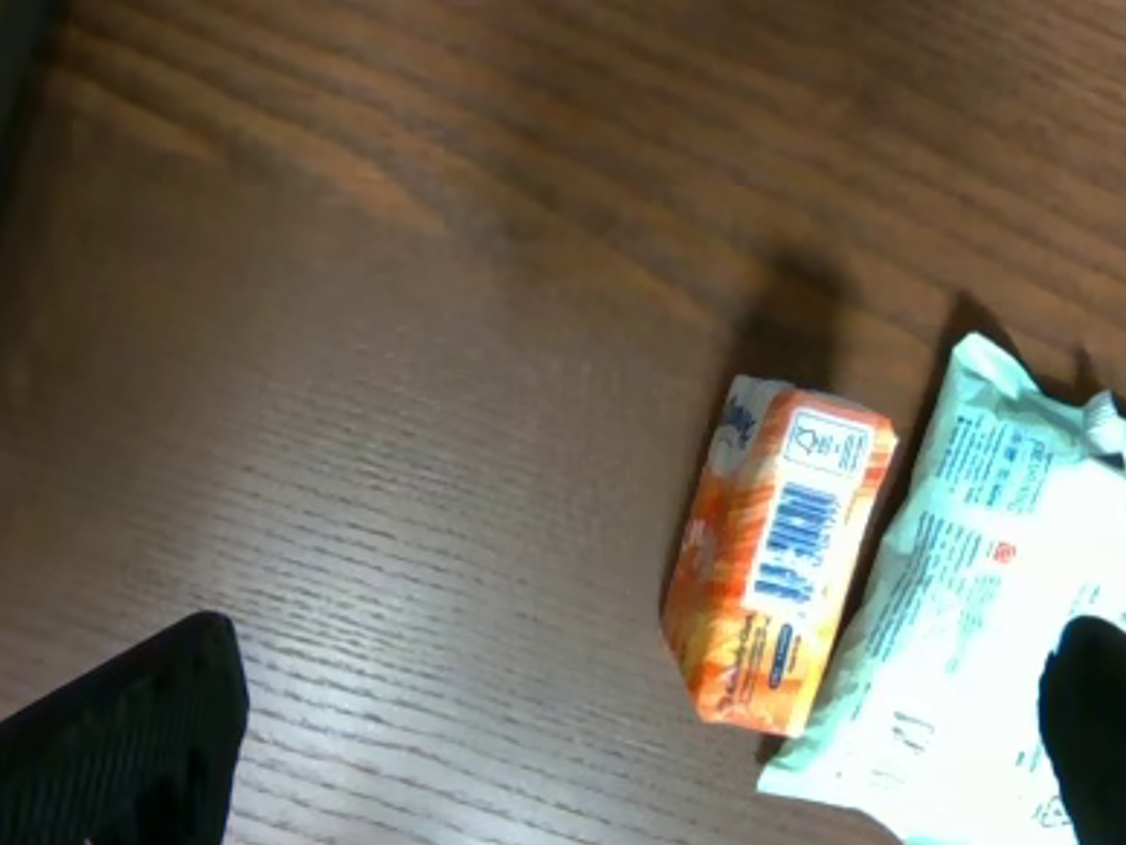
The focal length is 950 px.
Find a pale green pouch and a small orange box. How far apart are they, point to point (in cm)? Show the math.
Pale green pouch: pixel (1051, 529), depth: about 23.4 cm
Small orange box: pixel (799, 451), depth: about 20.3 cm
Gap in the image plane: about 7.2 cm
Depth gap = 23.4 - 20.3 = 3.1 cm
Distance = sqrt(gap in the image plane^2 + depth gap^2) = sqrt(7.2^2 + 3.1^2) = 7.8 cm
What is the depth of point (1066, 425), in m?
0.24
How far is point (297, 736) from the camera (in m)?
0.25
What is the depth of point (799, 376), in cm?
25.6
